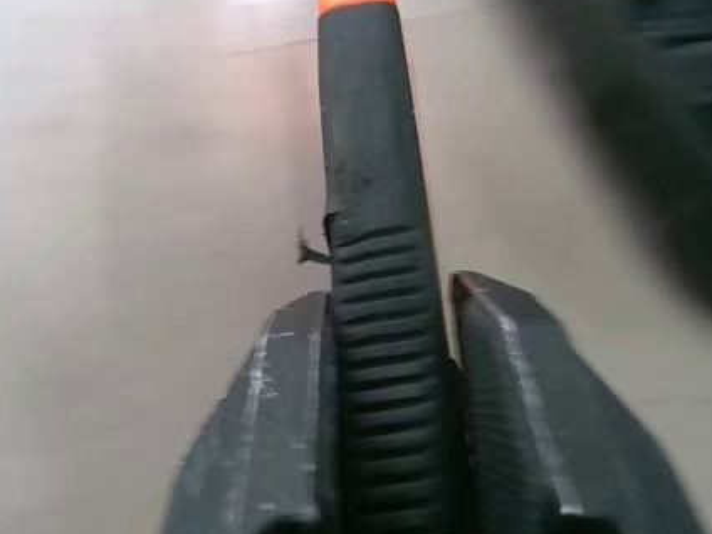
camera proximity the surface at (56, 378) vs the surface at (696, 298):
The surface at (56, 378).
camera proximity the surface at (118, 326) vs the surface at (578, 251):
The surface at (118, 326).
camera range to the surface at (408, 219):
9.1 cm.
